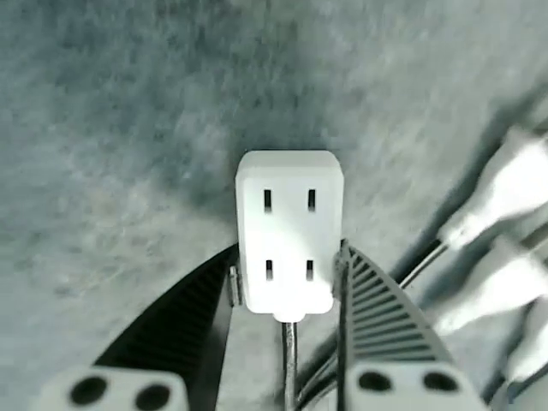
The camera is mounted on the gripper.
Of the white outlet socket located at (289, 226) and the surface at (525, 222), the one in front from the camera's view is the white outlet socket located at (289, 226).
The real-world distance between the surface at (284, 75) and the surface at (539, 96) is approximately 9.0 cm.
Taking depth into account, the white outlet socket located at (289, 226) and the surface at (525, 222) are 9.6 cm apart.
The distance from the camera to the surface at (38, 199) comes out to 14.9 cm.
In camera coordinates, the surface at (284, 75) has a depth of 13.5 cm.
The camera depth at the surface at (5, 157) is 14.4 cm.
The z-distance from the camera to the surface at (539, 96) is 13.6 cm.
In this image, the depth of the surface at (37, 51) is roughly 13.4 cm.
